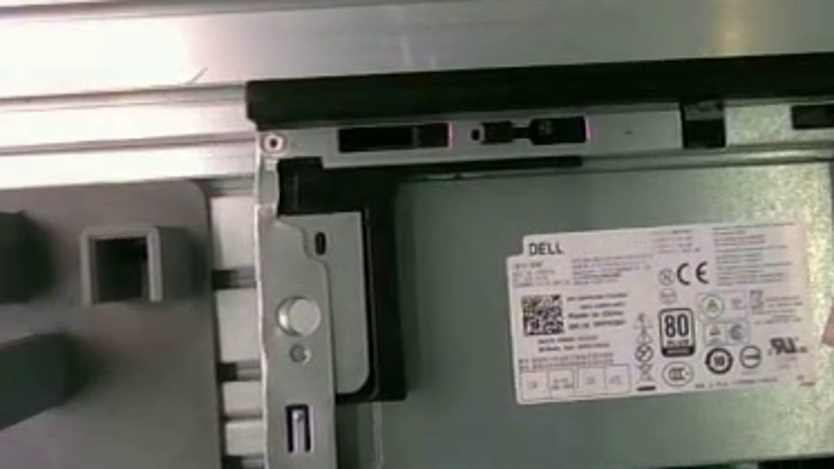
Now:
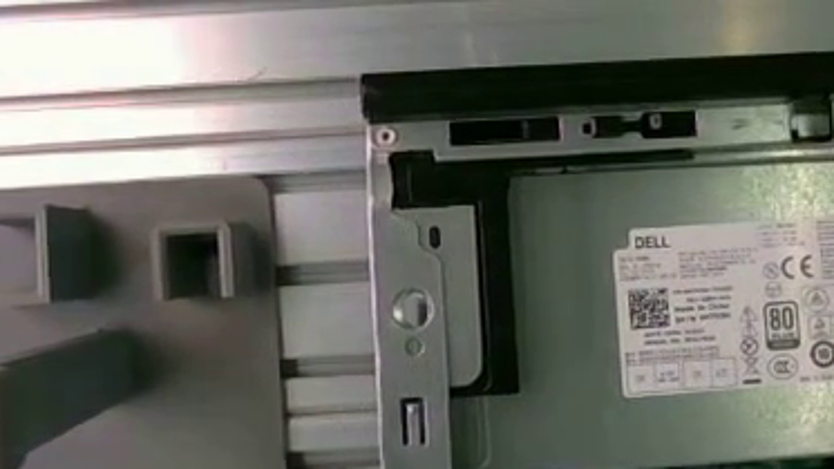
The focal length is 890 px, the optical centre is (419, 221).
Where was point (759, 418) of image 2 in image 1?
[658, 425]
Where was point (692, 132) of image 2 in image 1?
[582, 139]
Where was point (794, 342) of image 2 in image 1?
[689, 349]
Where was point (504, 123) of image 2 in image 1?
[393, 130]
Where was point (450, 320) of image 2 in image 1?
[336, 327]
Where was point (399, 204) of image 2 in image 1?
[284, 211]
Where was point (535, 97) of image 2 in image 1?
[424, 103]
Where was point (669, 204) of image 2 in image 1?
[563, 210]
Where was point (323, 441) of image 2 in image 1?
[259, 444]
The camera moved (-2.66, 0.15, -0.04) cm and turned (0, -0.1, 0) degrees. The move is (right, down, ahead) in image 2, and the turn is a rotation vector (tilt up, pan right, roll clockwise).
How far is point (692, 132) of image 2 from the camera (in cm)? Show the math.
In image 1: (582, 139)
Lens distortion: small
Corrected for the turn = (582, 139) rotated by (0, 0.1, 0) degrees = (584, 139)
Parallax in x = 584 − 692 = -108 px
Pixels from centre = 584 − 419 = 165 px
Depth = (focal length × move right − pixels from centre × move ahead) / parallax = (890 × (-2.66) − 165 × (-0.04)) / (-108) = (-2367.4 − (-6.6)) / (-108) = -2360.8 / (-108) = 21.9 cm
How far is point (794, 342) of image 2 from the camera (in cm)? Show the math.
In image 1: (689, 349)
Lens distortion: small
Corrected for the turn = (689, 349) rotated by (0, 0.1, 0) degrees = (691, 349)
Parallax in x = 691 − 794 = -103 px
Pixels from centre = 691 − 419 = 272 px
Depth = (focal length × move right − pixels from centre × move ahead) / parallax = (890 × (-2.66) − 272 × (-0.04)) / (-103) = (-2367.4 − (-10.88)) / (-103) = -2356.52 / (-103) = 22.9 cm
